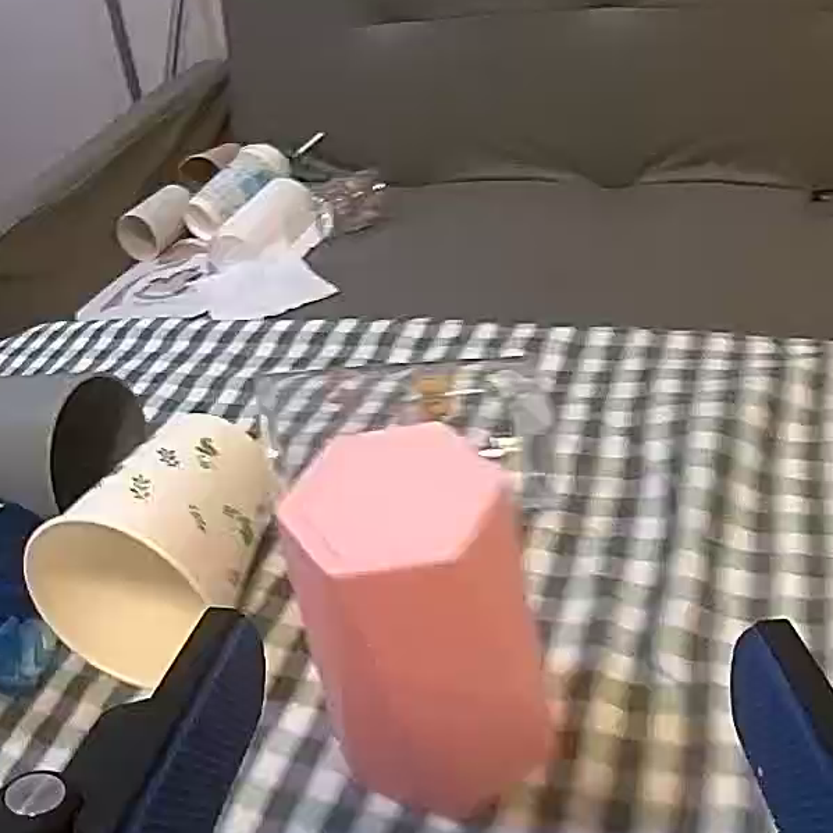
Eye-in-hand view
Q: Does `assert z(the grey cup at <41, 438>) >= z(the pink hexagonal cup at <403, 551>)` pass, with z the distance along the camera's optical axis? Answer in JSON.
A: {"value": "yes"}
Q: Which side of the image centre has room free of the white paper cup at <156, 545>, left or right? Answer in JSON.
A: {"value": "right"}
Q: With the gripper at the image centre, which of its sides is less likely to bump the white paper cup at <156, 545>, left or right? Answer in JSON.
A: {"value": "right"}
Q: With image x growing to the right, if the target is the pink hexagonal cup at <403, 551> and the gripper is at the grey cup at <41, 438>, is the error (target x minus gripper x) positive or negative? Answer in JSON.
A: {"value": "positive"}
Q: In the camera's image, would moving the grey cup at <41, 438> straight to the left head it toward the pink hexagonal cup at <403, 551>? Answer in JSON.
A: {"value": "no"}
